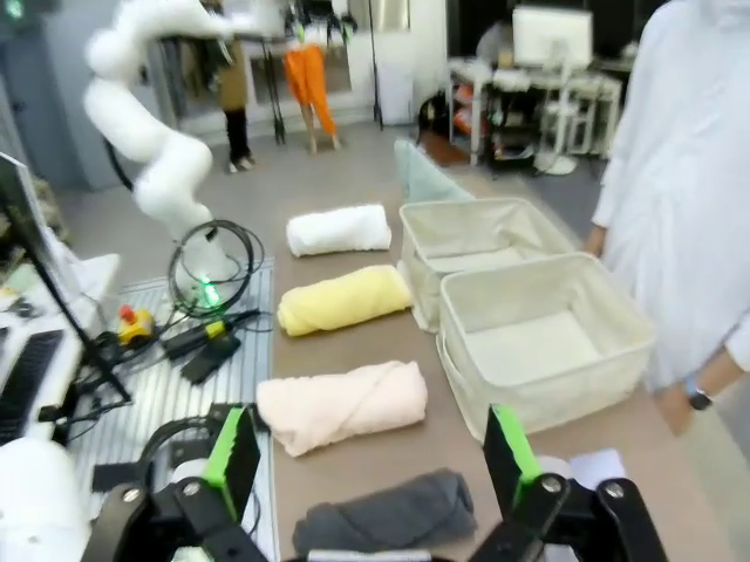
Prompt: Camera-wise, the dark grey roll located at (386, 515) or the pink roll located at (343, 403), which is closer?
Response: That would be the dark grey roll.

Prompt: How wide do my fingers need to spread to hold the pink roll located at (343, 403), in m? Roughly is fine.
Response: I'd say 0.09 meters.

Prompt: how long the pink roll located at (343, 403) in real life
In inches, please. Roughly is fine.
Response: Around 9 inches long.

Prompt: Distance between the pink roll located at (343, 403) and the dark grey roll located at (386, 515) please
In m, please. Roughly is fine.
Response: It's about 0.17 meters.

